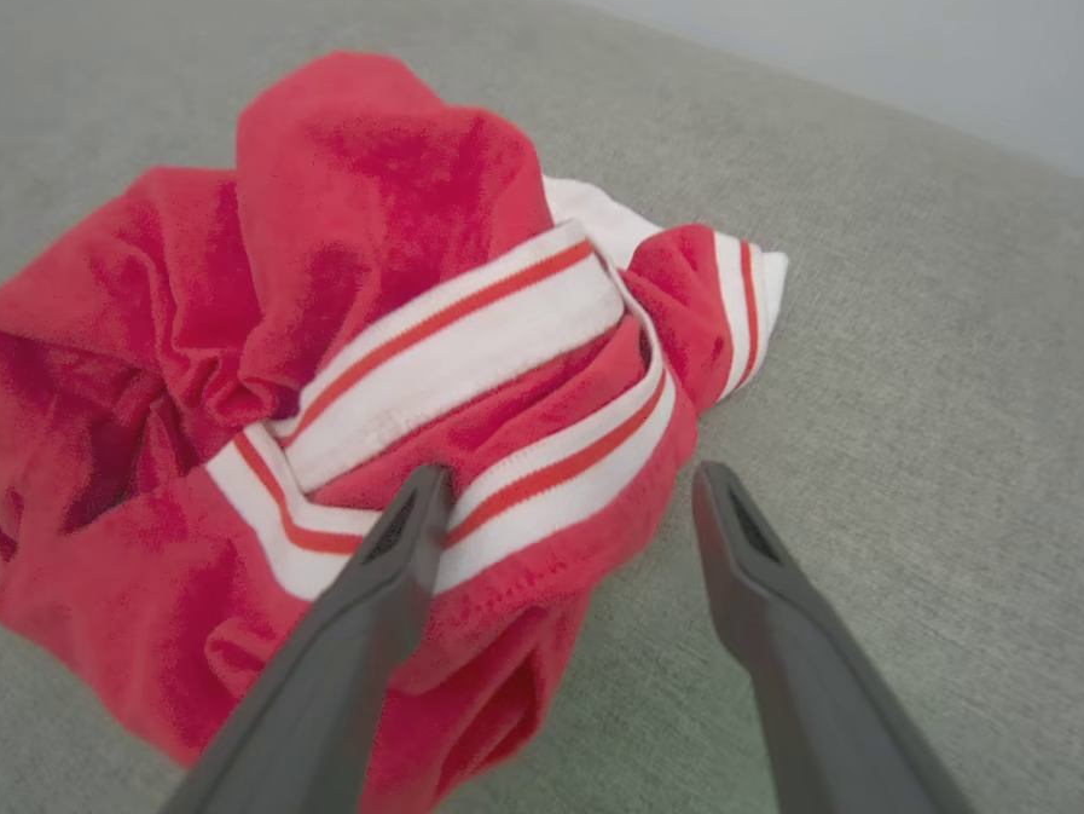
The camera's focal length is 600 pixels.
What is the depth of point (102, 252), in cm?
14.1
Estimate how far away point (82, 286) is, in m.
0.14
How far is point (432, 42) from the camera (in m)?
0.31
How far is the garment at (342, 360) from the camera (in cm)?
11.7
